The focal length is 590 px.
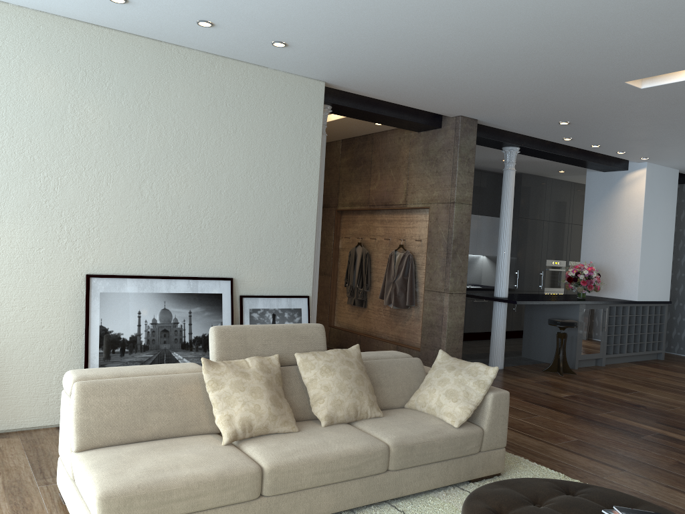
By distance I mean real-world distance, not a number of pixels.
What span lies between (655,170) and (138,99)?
7596 millimetres

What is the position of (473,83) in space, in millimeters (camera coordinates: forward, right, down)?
(5324, 1174, -1552)

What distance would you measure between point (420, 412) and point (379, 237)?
4090 millimetres

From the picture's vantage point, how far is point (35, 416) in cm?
432

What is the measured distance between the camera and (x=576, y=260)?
458 inches

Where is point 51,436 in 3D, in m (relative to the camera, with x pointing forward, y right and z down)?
(4.18, -2.05, 1.27)

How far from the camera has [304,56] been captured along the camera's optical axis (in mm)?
4851

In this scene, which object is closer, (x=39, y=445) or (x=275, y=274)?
(x=39, y=445)

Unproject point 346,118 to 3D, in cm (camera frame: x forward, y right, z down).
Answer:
(710, 5, -165)

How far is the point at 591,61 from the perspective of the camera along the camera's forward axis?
4541 mm

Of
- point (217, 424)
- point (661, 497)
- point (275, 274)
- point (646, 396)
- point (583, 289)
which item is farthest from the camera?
point (583, 289)

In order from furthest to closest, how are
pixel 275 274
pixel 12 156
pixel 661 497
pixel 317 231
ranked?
1. pixel 317 231
2. pixel 275 274
3. pixel 12 156
4. pixel 661 497

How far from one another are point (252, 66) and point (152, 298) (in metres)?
2.15

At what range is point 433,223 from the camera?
685 cm

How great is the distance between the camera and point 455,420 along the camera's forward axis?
146 inches

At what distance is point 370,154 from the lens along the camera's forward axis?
311 inches

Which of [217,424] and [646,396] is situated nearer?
[217,424]

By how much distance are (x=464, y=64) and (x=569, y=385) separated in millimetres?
4133

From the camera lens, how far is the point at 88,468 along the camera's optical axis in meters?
2.72

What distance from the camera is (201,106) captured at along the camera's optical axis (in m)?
4.90

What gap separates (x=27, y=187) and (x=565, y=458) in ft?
14.4

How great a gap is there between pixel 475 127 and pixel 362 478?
180 inches

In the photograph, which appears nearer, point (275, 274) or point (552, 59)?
point (552, 59)
